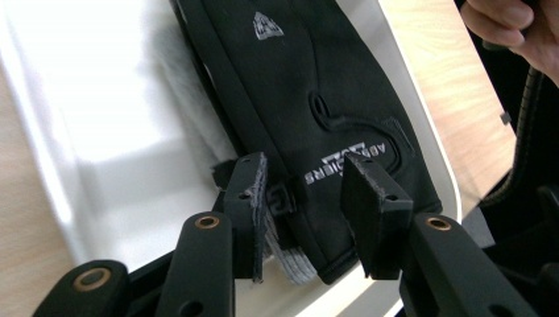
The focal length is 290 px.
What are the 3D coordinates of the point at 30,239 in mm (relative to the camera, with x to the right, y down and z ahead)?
(-122, 40, 139)

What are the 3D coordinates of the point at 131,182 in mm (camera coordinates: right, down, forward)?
(-89, 14, 170)

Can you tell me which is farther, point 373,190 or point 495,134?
point 495,134

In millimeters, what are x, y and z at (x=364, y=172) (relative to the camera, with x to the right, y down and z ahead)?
(25, 4, 85)

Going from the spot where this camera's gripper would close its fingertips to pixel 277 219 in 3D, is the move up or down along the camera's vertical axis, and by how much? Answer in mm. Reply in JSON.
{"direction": "down", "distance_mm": 20}

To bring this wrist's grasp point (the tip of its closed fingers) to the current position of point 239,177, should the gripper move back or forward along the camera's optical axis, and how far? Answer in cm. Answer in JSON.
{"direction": "back", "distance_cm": 3.0}

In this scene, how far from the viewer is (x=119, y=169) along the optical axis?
16.8 cm

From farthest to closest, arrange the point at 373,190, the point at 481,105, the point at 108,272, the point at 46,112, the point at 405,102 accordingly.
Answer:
1. the point at 481,105
2. the point at 405,102
3. the point at 46,112
4. the point at 373,190
5. the point at 108,272

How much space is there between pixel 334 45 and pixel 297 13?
0.03 metres

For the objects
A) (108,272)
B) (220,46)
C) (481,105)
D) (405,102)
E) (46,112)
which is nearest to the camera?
(108,272)

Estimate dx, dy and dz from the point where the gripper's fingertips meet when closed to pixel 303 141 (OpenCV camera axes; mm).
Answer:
(1, -15, 17)

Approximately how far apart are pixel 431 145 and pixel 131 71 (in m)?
0.20

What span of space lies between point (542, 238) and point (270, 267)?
0.56m

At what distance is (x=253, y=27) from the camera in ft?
0.45

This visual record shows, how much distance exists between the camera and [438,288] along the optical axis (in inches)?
2.17

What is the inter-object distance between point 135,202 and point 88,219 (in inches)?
0.95

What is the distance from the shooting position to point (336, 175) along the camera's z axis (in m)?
0.13

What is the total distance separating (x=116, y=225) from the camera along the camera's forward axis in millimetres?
160

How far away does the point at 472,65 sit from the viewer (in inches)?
21.89

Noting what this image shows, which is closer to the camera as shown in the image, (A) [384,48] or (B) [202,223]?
(B) [202,223]

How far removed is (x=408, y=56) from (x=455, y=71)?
0.15 metres

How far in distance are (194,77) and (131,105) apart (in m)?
0.05

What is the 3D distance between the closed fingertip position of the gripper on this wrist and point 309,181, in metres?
0.01

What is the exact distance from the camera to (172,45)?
205mm

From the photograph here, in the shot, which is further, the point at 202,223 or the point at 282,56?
the point at 282,56

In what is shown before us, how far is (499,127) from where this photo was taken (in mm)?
548

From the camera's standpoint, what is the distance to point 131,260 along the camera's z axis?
15.9 centimetres
